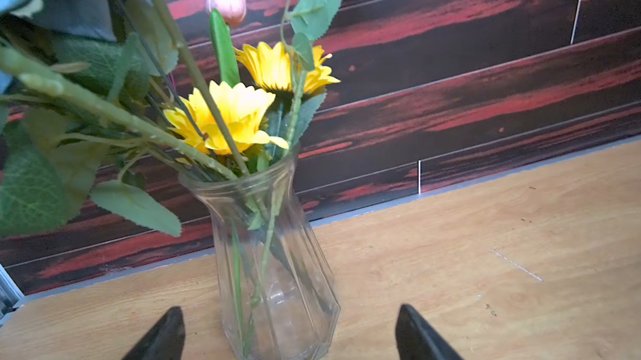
### To drag a selection box from the center of the vase to the center of the yellow sunflower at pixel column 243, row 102 in top-origin pixel coordinates, would the y displacement be positive or negative?
Negative.

### Treating the image as a 2D array with row 0 at the bottom, is the vase in a lower-numbered row than the yellow sunflower?
Yes.

